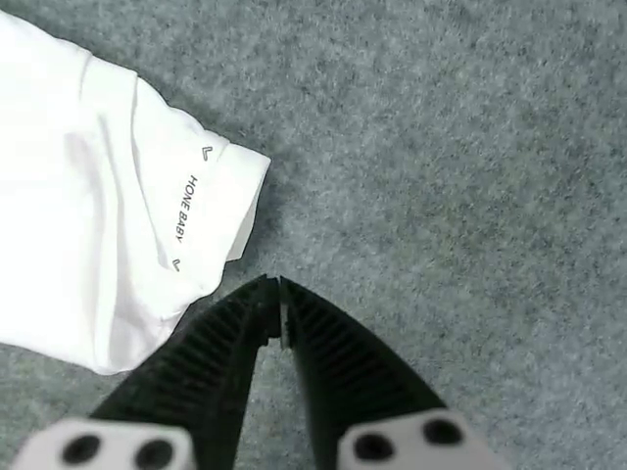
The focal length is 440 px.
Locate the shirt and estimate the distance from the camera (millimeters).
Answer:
(79, 195), 180 millimeters

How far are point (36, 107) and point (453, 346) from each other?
0.699 feet

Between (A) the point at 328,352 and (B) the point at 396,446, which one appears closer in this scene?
(B) the point at 396,446

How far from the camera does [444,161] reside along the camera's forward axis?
0.199 m

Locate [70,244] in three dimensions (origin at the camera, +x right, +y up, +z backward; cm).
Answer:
(-9.8, -0.6, -18.4)

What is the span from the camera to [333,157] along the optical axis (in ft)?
0.628

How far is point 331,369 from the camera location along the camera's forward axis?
0.095 meters

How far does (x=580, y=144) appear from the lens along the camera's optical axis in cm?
20.5

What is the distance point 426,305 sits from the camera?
0.711 feet

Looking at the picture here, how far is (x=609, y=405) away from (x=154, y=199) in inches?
10.71

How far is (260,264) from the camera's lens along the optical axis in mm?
200

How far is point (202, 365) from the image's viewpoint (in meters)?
0.094

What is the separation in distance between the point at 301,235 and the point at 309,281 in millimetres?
22

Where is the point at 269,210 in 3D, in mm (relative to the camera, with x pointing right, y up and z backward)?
(-17, 8, -194)

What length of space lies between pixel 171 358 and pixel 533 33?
18.9cm

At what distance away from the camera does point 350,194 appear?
0.196 m

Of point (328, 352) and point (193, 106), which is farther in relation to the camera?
point (193, 106)

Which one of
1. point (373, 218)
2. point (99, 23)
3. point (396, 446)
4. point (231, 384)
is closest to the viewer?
point (396, 446)
